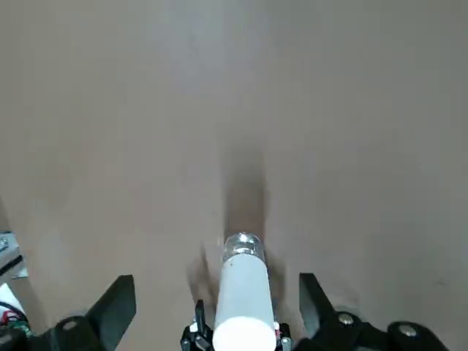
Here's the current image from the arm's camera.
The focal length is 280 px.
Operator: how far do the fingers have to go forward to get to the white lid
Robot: 7.7 centimetres
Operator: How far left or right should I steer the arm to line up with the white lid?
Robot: Right by 1.4 centimetres
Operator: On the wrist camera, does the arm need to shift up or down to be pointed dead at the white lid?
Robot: Down
